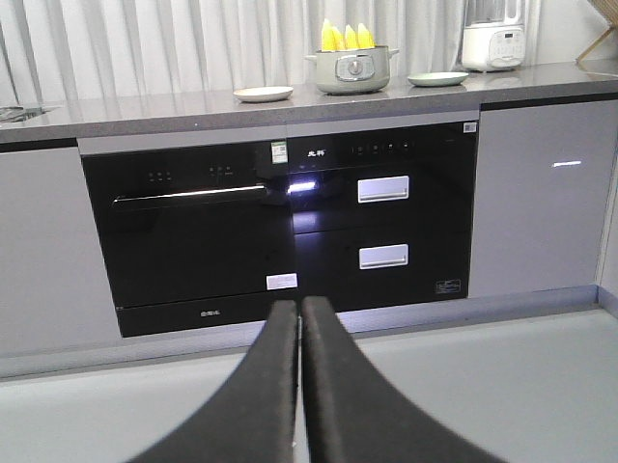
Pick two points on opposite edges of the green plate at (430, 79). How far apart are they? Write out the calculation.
Actual span ≈ 17.2 cm
Edges: (408, 80), (464, 78)
Span in pixels = √((464 - 408)² + (80 - 78)²) = 56 px
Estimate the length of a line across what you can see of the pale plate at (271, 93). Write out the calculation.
Actual span ≈ 17.7 cm
Edges: (235, 96), (292, 92)
Span in pixels = √((292 - 235)² + (96 - 92)²) = 57 px
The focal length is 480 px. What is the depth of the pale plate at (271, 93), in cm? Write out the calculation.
Distance = focal length · actual span / span in pixels = 480 · 17.7 / 57 = 149.1 cm
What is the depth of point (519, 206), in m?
1.569
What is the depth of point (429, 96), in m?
1.398
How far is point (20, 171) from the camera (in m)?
1.353
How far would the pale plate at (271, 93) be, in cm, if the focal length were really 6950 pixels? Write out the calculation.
Distance = focal length · actual span / span in pixels = 6950 · 17.7 / 57 = 2158.2 cm
